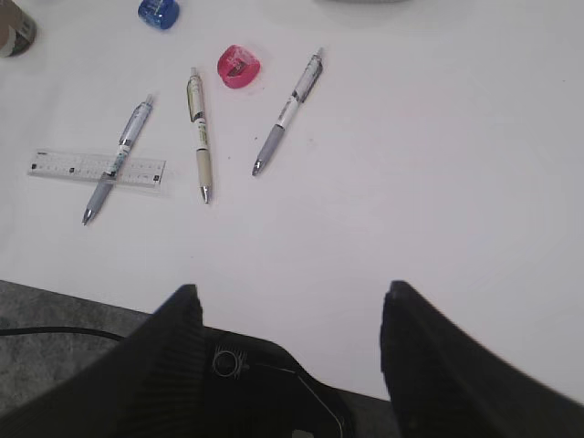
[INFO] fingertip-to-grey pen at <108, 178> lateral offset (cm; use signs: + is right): -18
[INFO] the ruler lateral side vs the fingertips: left
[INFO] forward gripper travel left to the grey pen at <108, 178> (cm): 32
